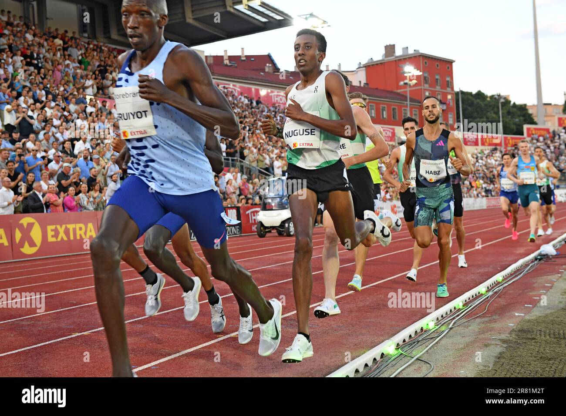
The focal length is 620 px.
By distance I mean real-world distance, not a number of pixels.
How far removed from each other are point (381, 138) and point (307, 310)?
2823 millimetres

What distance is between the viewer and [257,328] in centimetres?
581

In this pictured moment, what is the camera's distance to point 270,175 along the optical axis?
25109 millimetres

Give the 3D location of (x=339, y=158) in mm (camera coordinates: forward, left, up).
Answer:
(5273, -484, 425)

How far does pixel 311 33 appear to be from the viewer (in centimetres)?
514

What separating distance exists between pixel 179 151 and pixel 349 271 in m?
6.49

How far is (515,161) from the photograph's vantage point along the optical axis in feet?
46.6

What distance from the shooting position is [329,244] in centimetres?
629

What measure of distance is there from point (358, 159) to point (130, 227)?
11.9 ft

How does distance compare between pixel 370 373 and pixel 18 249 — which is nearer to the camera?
pixel 370 373

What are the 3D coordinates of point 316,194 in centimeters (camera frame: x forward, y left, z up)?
(513, -28, 11)

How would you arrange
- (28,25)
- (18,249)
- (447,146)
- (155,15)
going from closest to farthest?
1. (155,15)
2. (447,146)
3. (18,249)
4. (28,25)

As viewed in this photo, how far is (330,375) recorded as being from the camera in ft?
12.4

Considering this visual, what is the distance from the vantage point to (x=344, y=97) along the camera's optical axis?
4.95m

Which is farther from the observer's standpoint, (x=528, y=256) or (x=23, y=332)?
(x=528, y=256)

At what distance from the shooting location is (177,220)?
547cm

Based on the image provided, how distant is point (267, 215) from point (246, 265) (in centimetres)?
810

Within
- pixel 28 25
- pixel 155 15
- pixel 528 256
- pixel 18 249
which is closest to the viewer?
pixel 155 15

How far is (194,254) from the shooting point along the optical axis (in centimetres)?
582

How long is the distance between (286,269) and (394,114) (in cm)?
7071

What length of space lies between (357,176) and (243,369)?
344cm

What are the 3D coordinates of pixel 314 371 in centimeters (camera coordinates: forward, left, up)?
(421, -21, -111)
